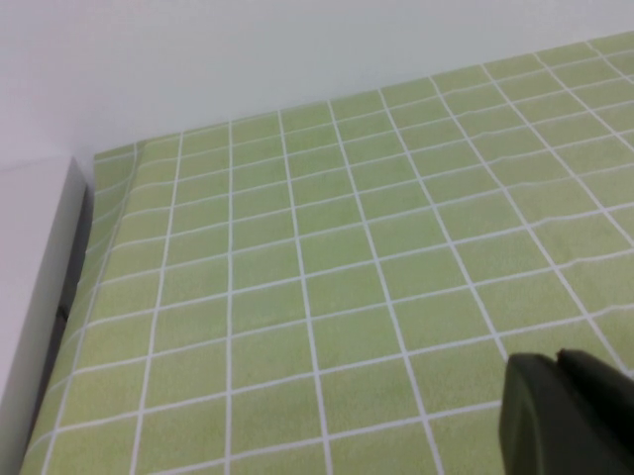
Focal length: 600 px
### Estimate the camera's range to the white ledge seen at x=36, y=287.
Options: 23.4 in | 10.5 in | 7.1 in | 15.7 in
15.7 in

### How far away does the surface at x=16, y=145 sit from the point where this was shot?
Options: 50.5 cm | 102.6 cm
50.5 cm

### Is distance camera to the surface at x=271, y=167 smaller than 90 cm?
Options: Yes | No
Yes

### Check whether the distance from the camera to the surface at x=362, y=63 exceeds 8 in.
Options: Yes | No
Yes

